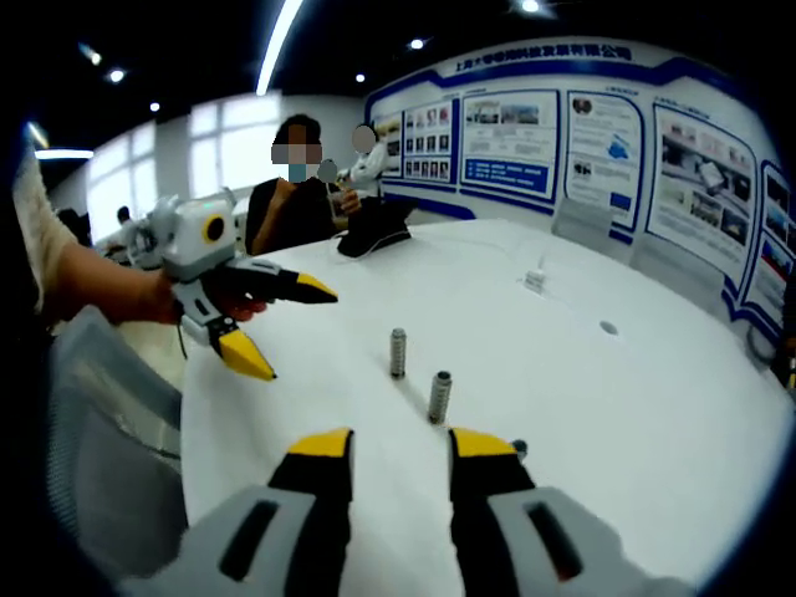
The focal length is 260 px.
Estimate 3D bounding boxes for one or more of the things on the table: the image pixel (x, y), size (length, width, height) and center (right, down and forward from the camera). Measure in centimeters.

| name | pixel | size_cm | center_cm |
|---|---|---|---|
| metal spring | [442, 381] | [1.4, 0.9, 5.4] | [3.5, 8.6, 20.7] |

